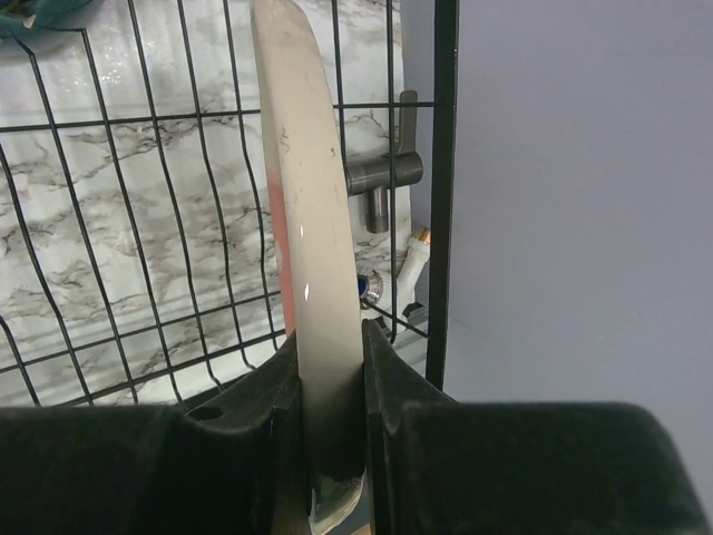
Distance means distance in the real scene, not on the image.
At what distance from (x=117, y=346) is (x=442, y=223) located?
0.235m

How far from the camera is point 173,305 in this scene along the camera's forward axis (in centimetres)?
32.2

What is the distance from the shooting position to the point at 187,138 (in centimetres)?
29.2

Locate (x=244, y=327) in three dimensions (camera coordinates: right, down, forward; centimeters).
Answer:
(-9.4, 4.7, 35.7)

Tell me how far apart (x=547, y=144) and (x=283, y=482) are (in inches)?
11.72

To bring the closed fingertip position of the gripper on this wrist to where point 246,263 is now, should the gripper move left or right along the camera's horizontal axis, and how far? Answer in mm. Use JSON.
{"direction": "left", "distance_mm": 82}

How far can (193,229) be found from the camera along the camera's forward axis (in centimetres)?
31.3

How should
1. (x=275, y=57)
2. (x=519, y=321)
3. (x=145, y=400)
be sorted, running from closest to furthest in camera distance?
1. (x=275, y=57)
2. (x=145, y=400)
3. (x=519, y=321)

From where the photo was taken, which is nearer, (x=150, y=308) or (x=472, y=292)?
(x=150, y=308)

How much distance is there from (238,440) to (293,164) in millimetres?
61

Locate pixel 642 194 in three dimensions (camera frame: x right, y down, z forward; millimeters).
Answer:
(170, -45, 260)

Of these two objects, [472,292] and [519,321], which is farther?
[472,292]

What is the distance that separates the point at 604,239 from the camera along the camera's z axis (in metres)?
0.289

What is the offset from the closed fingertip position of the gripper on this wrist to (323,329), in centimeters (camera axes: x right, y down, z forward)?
(-0.2, -0.7, -5.4)

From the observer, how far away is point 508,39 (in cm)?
30.0

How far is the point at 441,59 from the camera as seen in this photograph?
206 millimetres

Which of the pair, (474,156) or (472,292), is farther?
(472,292)

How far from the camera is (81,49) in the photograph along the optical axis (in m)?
0.247

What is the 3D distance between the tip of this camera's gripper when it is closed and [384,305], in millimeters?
261

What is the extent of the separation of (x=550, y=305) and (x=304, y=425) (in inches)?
11.72

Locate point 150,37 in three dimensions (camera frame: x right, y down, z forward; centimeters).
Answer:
(-12.7, -14.2, 26.4)

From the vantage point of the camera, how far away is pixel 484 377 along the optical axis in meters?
0.440

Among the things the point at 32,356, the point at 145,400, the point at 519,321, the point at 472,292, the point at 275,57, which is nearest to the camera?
the point at 275,57

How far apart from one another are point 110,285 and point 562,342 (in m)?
0.337

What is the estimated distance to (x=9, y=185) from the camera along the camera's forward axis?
24.8 cm

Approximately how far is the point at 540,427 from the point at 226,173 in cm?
31.2

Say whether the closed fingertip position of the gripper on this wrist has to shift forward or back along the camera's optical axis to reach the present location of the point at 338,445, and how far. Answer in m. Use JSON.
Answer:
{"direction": "back", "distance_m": 0.052}
